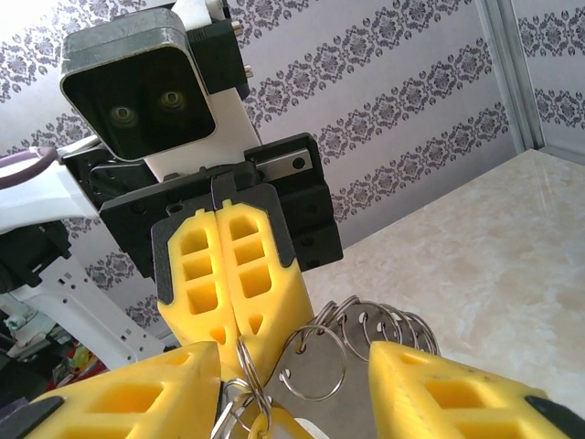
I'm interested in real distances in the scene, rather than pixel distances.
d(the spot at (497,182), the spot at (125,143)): 71.5cm.
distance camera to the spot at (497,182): 68.4cm.
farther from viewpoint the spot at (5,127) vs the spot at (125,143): The spot at (5,127).
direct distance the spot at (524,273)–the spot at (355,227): 37.0cm.
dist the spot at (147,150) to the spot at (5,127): 70.8cm.
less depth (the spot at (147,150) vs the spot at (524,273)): The spot at (147,150).
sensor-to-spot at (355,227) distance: 80.9cm.
